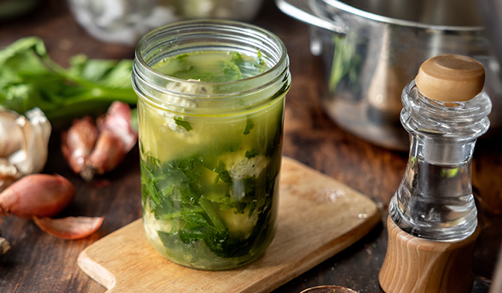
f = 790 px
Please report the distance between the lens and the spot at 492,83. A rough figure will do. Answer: The depth is 20 inches.
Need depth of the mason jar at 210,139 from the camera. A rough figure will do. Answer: Maybe 16 inches.
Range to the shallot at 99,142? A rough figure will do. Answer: Close to 22 inches.
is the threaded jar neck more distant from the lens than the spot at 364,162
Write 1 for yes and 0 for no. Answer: 0
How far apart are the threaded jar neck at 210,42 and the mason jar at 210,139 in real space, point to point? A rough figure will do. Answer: Estimated: 3 inches.
